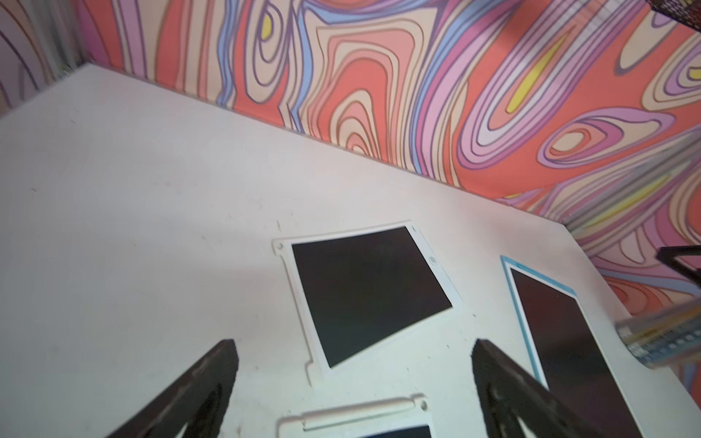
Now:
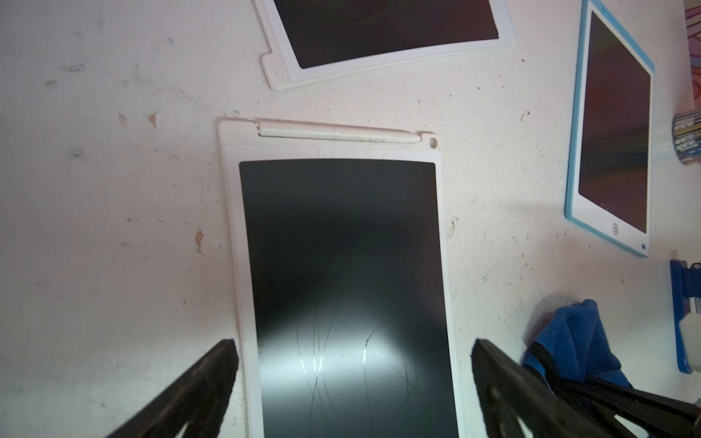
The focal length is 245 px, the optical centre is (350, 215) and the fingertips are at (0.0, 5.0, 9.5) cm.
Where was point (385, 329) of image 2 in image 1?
out of view
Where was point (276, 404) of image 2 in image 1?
out of view
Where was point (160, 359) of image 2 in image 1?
out of view
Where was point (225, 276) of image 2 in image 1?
out of view
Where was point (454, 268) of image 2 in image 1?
out of view
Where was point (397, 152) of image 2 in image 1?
[398, 421]
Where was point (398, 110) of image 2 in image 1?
[394, 380]
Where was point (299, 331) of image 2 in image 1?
out of view
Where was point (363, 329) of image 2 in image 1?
out of view
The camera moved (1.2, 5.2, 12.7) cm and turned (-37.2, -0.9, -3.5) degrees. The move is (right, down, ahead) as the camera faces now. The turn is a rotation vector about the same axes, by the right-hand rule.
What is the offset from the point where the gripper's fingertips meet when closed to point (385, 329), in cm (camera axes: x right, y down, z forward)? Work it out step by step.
In image 1: out of view, so can't triangulate
Depth by eye ≈ 17.1 cm
Right of the camera ≈ 2.4 cm
Down from the camera ≈ 7.5 cm
From the fingertips = (right, down, depth) − fingertips = (2.4, 7.5, 17.1) − (0.0, 5.0, 9.5) = (2.4, 2.5, 7.6) cm
Between the fingers? no
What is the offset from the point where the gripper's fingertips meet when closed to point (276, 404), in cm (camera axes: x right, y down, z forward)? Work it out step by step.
In image 1: out of view, so can't triangulate
Depth by eye ≈ 14.0 cm
Right of the camera ≈ -4.2 cm
Down from the camera ≈ 10.2 cm
From the fingertips = (right, down, depth) − fingertips = (-4.2, 10.2, 14.0) − (0.0, 5.0, 9.5) = (-4.2, 5.2, 4.5) cm
Between the fingers? no
